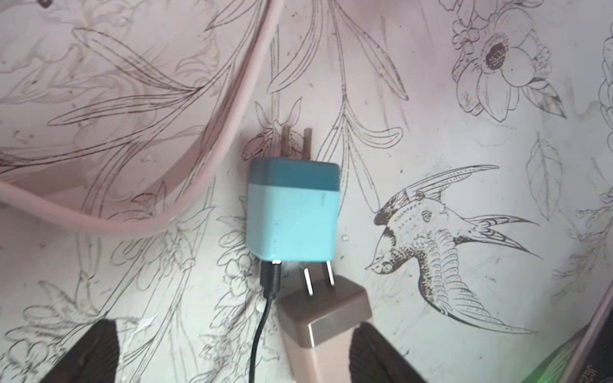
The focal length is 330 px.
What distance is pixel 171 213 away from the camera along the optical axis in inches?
6.06

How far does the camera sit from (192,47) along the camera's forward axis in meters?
0.155

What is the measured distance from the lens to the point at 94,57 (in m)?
0.132

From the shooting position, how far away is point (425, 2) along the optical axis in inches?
9.12

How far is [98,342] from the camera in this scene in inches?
3.09

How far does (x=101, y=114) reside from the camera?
135 millimetres

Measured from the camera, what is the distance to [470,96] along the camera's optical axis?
9.94 inches

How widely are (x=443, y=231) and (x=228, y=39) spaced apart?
0.581ft

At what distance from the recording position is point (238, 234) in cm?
17.2

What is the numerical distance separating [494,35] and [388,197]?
146 millimetres

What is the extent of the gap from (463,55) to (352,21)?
0.300 feet

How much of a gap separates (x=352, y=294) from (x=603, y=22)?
1.074 feet

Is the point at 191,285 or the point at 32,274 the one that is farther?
the point at 191,285

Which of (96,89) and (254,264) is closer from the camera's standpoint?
(96,89)

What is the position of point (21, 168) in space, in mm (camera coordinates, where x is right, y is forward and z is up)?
(-122, 120, 8)

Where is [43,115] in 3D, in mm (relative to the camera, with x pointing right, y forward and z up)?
(-115, 123, 30)

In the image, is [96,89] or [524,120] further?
[524,120]
